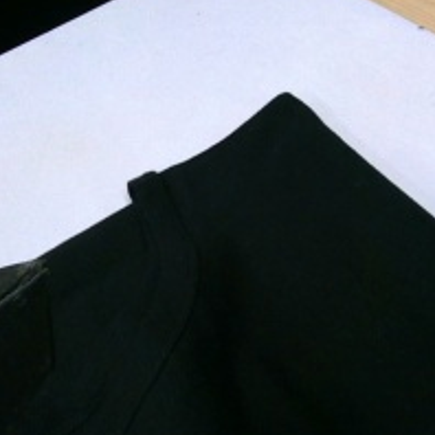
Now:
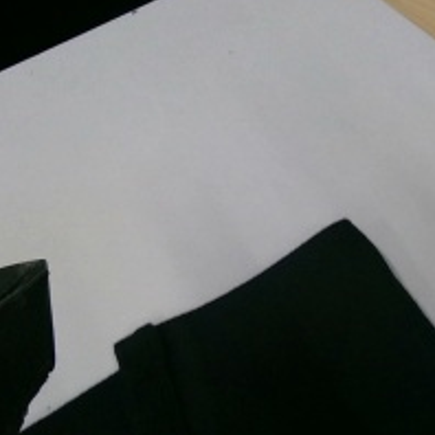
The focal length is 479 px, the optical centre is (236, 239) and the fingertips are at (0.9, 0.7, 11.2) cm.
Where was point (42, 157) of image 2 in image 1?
[61, 93]
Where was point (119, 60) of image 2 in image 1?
[113, 27]
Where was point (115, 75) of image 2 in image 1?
[111, 37]
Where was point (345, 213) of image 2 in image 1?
[286, 90]
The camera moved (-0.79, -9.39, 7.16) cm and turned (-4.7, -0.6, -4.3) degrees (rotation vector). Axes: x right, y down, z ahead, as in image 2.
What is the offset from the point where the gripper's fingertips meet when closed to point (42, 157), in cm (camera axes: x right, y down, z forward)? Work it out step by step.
Match in image 1: (61, 93)
Lens distortion: small
With the camera's turn undone = (61, 93) rotated by (4.7, 0.6, 4.3) degrees = (75, 36)
Parallax in y = 36 − 157 = -121 px
Pixels from centre = 36 − 239 = -203 px
Depth = (focal length × move down − pixels from centre × move ahead) ÷ parallax = (479 × (-9.39) − (-203) × 7.16) ÷ (-121) = (-4497.81 − (-1453.48)) ÷ (-121) = -3044.33 ÷ (-121) = 25.2 cm
Right of the camera = (x − centre x) × depth ÷ focal length = (42 − 236) × 25.2 ÷ 479 = -10.2 cm
Down from the camera = (y − centre y) × depth ÷ focal length = (157 − 239) × 25.2 ÷ 479 = -4.3 cm
Offset = (right, down, depth) − fingertips = (-10.2, -4.3, 25.2) − (0.9, 0.7, 11.2) = (-11.1, -5.0, 14.0) cm
Would the fingertips close on that exact spot? no
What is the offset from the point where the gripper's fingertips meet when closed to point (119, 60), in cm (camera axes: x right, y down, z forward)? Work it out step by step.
Match in image 1: (113, 27)
Lens distortion: small
With the camera's turn undone = (113, 27) rotated by (4.7, 0.6, 4.3) degrees = (132, -30)
Parallax in y = -30 − 60 = -90 px
Pixels from centre = -30 − 239 = -269 px
Depth = (focal length × move down − pixels from centre × move ahead) ÷ parallax = (479 × (-9.39) − (-269) × 7.16) ÷ (-90) = (-4497.81 − (-1926.04)) ÷ (-90) = -2571.77 ÷ (-90) = 28.6 cm
Right of the camera = (x − centre x) × depth ÷ focal length = (119 − 236) × 28.6 ÷ 479 = -7.0 cm
Down from the camera = (y − centre y) × depth ÷ focal length = (60 − 239) × 28.6 ÷ 479 = -10.7 cm
Offset = (right, down, depth) − fingertips = (-7.0, -10.7, 28.6) − (0.9, 0.7, 11.2) = (-7.9, -11.4, 17.4) cm
Would the fingertips close on that exact spot? no
